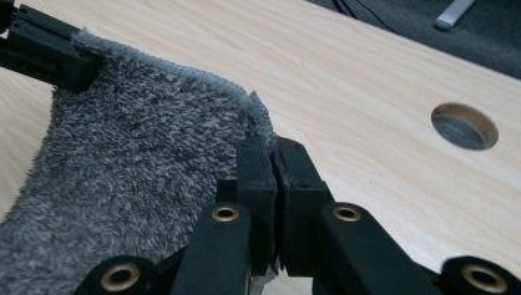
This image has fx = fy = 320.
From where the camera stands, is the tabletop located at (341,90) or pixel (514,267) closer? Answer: pixel (514,267)
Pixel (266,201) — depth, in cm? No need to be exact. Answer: approximately 8 cm
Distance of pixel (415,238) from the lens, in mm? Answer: approximately 211 mm
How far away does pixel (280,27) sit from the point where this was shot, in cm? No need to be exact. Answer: approximately 34 cm
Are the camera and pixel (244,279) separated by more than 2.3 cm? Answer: yes
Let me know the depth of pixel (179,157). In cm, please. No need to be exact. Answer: approximately 12 cm
